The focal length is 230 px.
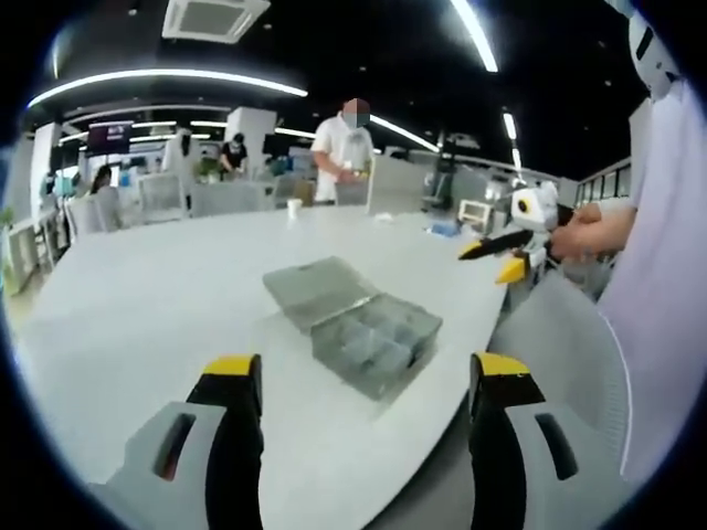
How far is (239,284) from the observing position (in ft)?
1.45

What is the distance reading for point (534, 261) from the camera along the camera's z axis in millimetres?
292

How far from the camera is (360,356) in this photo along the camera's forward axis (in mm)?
283

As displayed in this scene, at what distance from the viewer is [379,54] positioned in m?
2.41

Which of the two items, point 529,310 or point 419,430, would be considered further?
point 529,310

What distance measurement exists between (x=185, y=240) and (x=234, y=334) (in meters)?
0.55

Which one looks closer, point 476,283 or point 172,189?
point 476,283

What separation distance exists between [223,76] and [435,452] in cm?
425.8

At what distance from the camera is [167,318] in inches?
11.18

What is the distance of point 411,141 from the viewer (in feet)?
16.34

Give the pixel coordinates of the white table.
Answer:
(144,298)

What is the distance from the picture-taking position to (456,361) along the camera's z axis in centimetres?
31.0

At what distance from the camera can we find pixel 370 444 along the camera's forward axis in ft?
0.59

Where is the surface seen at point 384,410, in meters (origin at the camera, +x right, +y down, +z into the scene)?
(0.025, 0.175, 0.224)

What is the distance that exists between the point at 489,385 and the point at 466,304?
44.5 cm

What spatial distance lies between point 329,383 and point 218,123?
6.37 meters

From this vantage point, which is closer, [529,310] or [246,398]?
[246,398]

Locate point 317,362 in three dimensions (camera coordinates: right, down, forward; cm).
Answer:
(-6.0, 14.2, 28.5)
